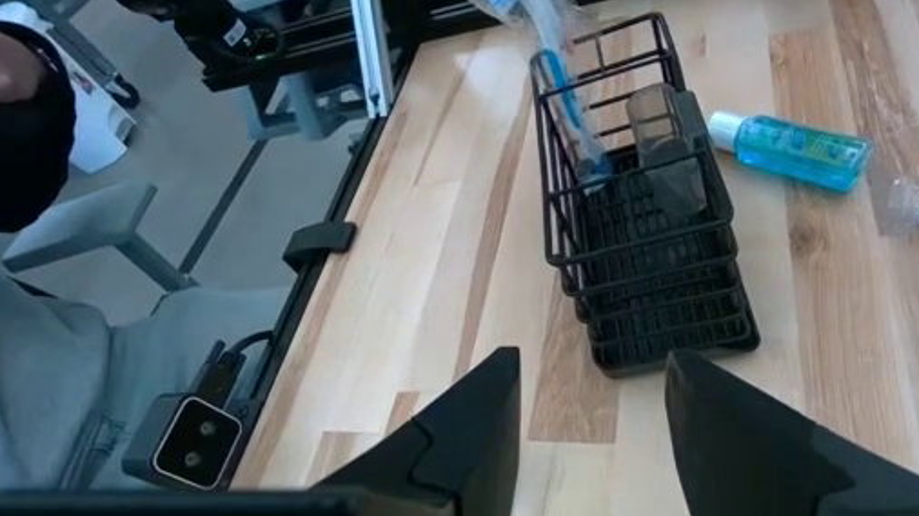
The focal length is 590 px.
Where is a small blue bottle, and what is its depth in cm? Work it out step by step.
Pixel: (818, 157)
Edge pixels: (781, 173), (793, 123)
Apparent span = sqrt((793 - 781)^2 + (173 - 123)^2) = 51 px
Physical span: about 3.0 cm
Depth = focal length * physical span / apparent span = 590 * 3.0 / 51 = 34.7 cm
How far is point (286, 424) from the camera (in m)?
0.360
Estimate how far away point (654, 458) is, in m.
0.275
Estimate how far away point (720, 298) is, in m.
0.279
